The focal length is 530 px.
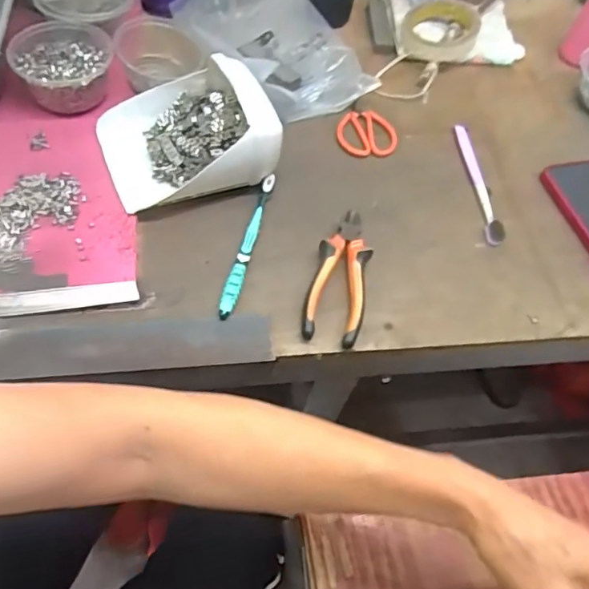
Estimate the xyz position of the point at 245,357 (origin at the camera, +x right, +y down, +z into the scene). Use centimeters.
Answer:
(-4.6, 5.7, 48.1)

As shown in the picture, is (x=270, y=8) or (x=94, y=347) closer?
(x=94, y=347)

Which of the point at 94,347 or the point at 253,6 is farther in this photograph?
the point at 253,6

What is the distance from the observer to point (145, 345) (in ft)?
1.529

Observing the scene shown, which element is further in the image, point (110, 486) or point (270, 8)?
point (270, 8)

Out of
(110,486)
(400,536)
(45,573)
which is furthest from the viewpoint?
(45,573)

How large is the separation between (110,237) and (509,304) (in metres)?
0.407

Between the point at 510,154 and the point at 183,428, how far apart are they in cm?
53.6

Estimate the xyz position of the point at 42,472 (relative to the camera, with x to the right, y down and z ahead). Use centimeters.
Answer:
(-13.4, 9.4, 26.9)

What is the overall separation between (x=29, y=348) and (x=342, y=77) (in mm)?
496

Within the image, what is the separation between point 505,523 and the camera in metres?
0.317

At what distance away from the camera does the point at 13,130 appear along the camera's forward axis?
1.898ft

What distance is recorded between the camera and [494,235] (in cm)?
59.2

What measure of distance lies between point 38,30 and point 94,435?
528 mm

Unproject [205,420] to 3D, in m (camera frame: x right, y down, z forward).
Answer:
(-0.057, 0.079, 0.331)

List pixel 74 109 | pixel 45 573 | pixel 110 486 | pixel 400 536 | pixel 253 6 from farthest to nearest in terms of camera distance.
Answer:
pixel 253 6
pixel 74 109
pixel 45 573
pixel 400 536
pixel 110 486

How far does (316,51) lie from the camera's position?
0.712 metres

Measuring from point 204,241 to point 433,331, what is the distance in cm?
24.7

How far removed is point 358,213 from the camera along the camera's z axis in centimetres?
57.2

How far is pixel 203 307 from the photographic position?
0.503 m

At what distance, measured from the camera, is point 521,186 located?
0.640 meters

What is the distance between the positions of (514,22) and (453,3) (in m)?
0.118

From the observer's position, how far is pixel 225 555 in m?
0.538
